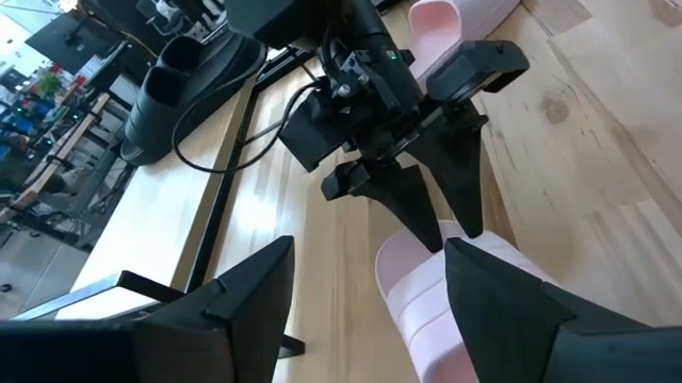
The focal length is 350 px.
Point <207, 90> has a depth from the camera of 0.39 m.
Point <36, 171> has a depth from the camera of 2.92 m.
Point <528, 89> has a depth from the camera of 0.34 m.
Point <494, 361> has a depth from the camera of 0.08 m.
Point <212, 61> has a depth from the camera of 0.43 m.
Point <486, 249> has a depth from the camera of 0.23 m.
